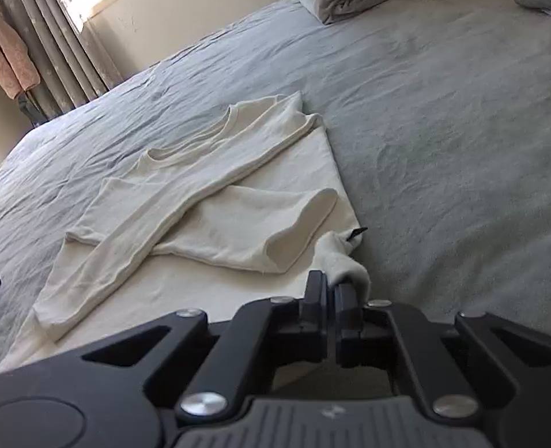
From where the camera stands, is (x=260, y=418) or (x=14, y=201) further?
(x=14, y=201)

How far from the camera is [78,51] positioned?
2472 mm

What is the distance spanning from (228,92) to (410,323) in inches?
27.76

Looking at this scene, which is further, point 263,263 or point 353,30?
point 353,30

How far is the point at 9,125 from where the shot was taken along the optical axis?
2509 millimetres

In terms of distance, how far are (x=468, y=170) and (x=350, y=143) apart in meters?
0.132

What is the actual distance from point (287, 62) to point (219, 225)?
1.538 feet

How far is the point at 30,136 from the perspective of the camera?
1.850 metres

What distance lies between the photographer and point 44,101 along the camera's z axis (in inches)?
104.53

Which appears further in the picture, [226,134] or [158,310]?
[226,134]

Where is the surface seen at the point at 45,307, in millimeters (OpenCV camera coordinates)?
(-243, 92, 399)

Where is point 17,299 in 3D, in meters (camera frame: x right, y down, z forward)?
(-0.340, 0.106, 0.483)

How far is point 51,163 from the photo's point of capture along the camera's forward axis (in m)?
1.085

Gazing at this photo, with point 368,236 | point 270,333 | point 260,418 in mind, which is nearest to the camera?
point 260,418

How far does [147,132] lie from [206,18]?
2.127m

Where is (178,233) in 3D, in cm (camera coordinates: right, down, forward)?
(-9.0, 1.0, 39.0)

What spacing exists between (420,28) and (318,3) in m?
0.351

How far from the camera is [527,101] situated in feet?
0.993

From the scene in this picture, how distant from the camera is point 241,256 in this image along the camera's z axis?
30.2cm

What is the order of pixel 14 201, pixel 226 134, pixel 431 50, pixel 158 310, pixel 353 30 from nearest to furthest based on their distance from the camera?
pixel 158 310, pixel 431 50, pixel 226 134, pixel 353 30, pixel 14 201

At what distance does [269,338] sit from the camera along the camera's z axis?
90 mm

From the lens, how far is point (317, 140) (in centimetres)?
40.7

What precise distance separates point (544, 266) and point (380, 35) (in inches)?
20.72
